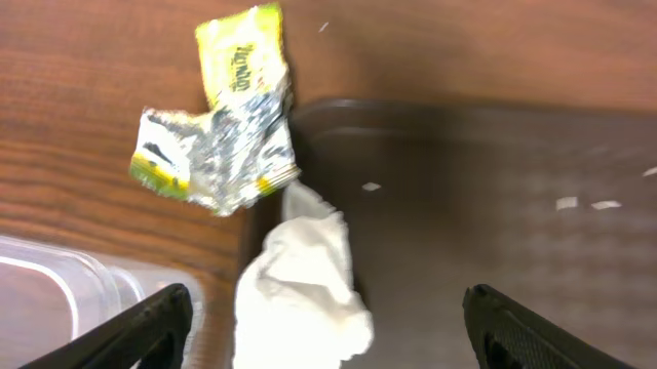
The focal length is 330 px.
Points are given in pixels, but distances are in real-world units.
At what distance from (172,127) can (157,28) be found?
0.361 feet

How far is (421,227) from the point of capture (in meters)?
0.180

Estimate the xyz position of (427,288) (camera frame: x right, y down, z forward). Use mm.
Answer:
(50, 54, 173)

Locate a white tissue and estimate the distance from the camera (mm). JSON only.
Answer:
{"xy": [303, 282], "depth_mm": 162}

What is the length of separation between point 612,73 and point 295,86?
0.189 metres

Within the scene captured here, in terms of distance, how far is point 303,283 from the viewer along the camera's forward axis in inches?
6.36

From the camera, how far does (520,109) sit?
192 mm

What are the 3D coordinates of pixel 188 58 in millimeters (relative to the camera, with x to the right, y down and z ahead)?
(-91, -81, 213)

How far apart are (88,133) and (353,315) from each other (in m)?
0.192

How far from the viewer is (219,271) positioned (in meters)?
0.181

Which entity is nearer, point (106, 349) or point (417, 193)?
point (106, 349)

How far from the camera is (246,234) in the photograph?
182 millimetres

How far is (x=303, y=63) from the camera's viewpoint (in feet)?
0.680

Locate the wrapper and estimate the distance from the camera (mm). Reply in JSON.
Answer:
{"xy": [221, 134], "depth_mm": 167}

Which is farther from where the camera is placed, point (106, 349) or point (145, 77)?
point (145, 77)

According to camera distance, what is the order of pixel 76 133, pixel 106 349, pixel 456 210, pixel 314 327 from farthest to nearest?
pixel 76 133 > pixel 456 210 > pixel 314 327 > pixel 106 349

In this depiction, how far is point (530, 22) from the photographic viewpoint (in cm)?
20.6

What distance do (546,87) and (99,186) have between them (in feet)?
0.891

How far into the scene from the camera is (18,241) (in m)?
0.191
